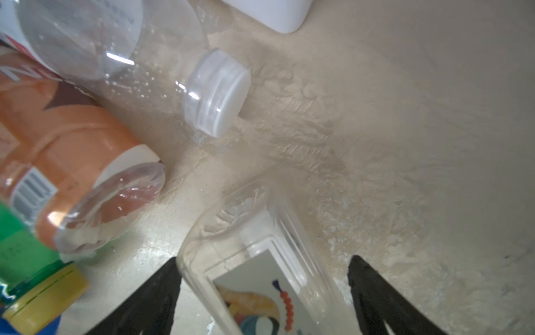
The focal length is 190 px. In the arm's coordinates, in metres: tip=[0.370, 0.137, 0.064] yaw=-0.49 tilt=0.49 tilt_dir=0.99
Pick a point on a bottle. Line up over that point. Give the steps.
Bottle: at (131, 49)
Going straight down, the gripper lands at: (262, 239)
Error right in the picture ≈ -0.065 m
Error up in the picture ≈ 0.103 m
Picture right, in the arm's axes = (cos(yaw), sin(yaw)) = (cos(-0.49), sin(-0.49)) = (0.882, -0.471)
Picture up, in the arm's axes = (-sin(yaw), cos(yaw)) = (0.471, 0.882)
Move = error right × picture right + error up × picture up = -0.065 × (0.882, -0.471) + 0.103 × (0.471, 0.882) = (-0.009, 0.121) m
Goal = tip + move = (0.370, 0.137) + (-0.009, 0.121) = (0.361, 0.258) m
Distance to move = √((-0.009)² + 0.121²) = 0.121 m
Lined up to begin with (within 0.02 m)? 0.121 ≥ 0.02, so no
